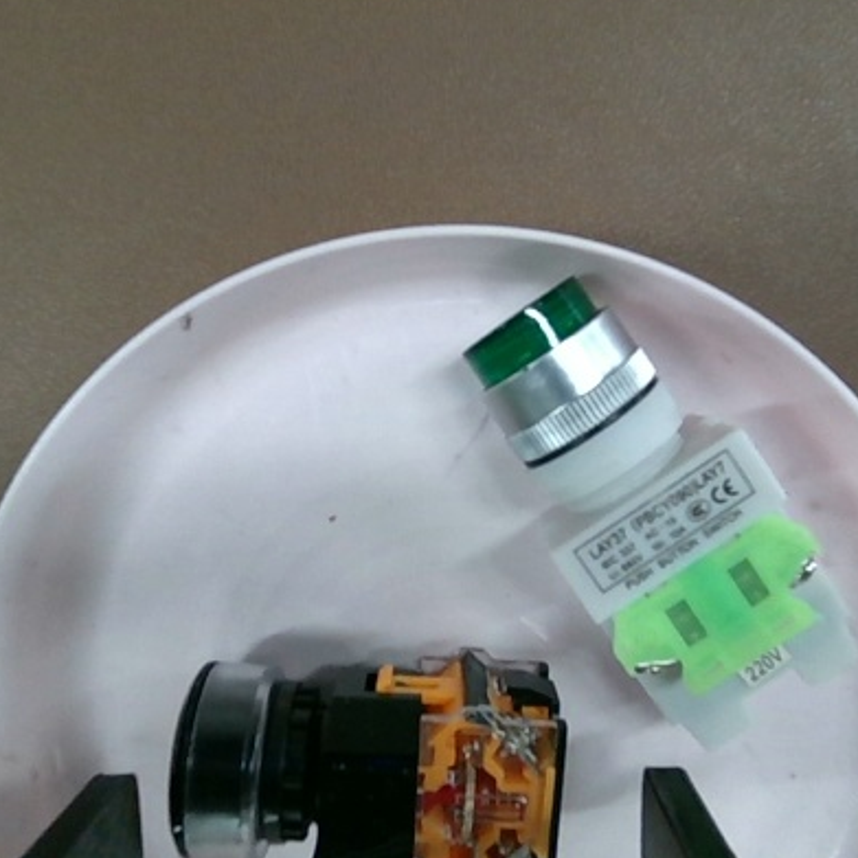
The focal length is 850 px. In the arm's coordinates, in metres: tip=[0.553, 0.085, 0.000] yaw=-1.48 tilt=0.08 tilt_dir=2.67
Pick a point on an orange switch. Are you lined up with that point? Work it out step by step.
Orange switch: at (400, 777)
Going straight down, the gripper lands at: (396, 789)
Offset right in the picture ~ 0.003 m
Offset up in the picture ~ 0.013 m
Picture right, in the arm's axes = (cos(yaw), sin(yaw)) = (cos(-1.48), sin(-1.48)) = (0.091, -0.996)
Picture up, in the arm's axes = (-sin(yaw), cos(yaw)) = (0.996, 0.091)
Move = offset right * picture right + offset up * picture up = 0.003 * (0.091, -0.996) + 0.013 * (0.996, 0.091) = (0.013, -0.002) m
Goal = tip + move = (0.553, 0.085) + (0.013, -0.002) = (0.566, 0.083) m
Length of the move = sqrt(0.013**2 + (-0.002)**2) = 0.013 m
Lined up (within 0.02 m)? 0.013 < 0.02, so yes
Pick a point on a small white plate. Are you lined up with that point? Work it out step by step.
Small white plate: at (290, 439)
Going straight down, the gripper lands at: (396, 789)
Offset right in the picture ~ -0.019 m
Offset up in the picture ~ 0.067 m
Picture right, in the arm's axes = (cos(yaw), sin(yaw)) = (cos(-1.48), sin(-1.48)) = (0.091, -0.996)
Picture up, in the arm's axes = (-sin(yaw), cos(yaw)) = (0.996, 0.091)
Move = offset right * picture right + offset up * picture up = -0.019 * (0.091, -0.996) + 0.067 * (0.996, 0.091) = (0.065, 0.025) m
Goal = tip + move = (0.553, 0.085) + (0.065, 0.025) = (0.618, 0.110) m
Length of the move = sqrt(0.065**2 + 0.025**2) = 0.070 m
Lined up (within 0.02 m)? 0.070 >= 0.02, so no
